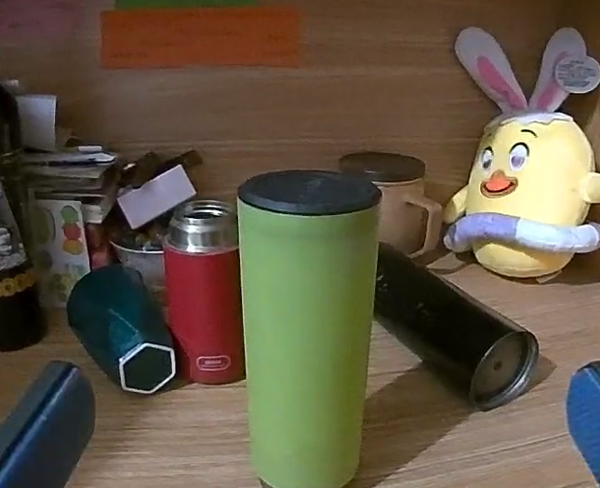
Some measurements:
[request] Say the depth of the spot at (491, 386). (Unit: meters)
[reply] around 0.390 meters
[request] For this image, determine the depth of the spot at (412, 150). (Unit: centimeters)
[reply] around 65.0 centimeters
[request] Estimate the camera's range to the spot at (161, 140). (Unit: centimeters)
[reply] around 59.6 centimeters
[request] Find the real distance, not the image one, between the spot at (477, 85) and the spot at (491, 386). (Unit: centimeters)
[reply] around 38.6 centimeters
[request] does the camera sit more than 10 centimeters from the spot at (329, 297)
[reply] yes
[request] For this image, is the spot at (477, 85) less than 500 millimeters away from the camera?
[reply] no
